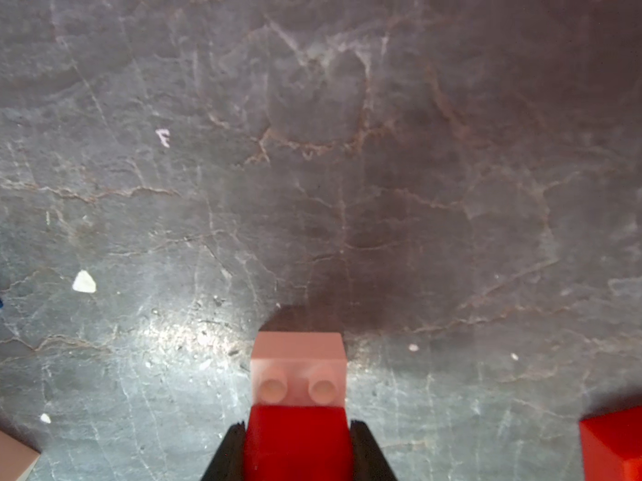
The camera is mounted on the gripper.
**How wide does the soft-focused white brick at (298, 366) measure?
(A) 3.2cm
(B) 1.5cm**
A

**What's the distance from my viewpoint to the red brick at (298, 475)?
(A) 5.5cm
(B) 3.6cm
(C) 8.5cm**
C

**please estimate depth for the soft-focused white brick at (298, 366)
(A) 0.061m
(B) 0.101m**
B

